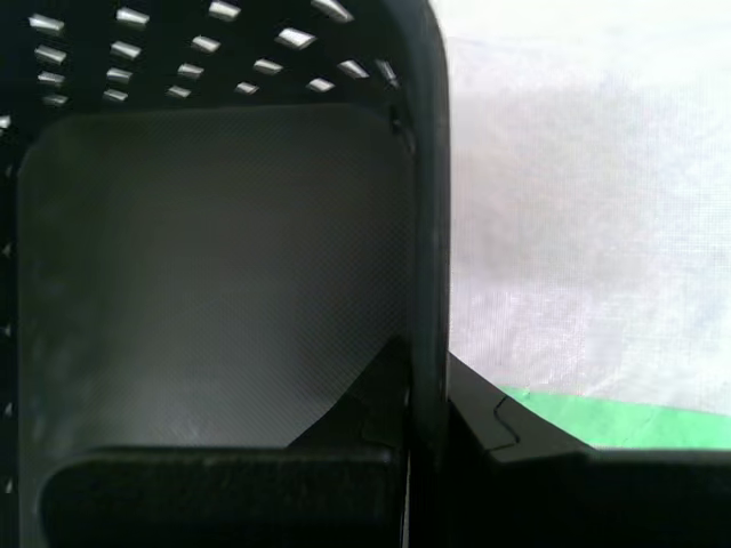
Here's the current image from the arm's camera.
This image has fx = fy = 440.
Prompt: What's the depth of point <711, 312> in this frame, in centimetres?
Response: 15.7 centimetres.

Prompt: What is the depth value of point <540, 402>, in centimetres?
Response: 17.4 centimetres.

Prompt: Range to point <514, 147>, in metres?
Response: 0.180 metres.

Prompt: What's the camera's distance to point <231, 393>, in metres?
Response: 0.142 metres.

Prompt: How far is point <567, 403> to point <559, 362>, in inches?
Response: 0.6 inches.

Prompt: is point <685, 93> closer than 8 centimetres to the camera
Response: No.

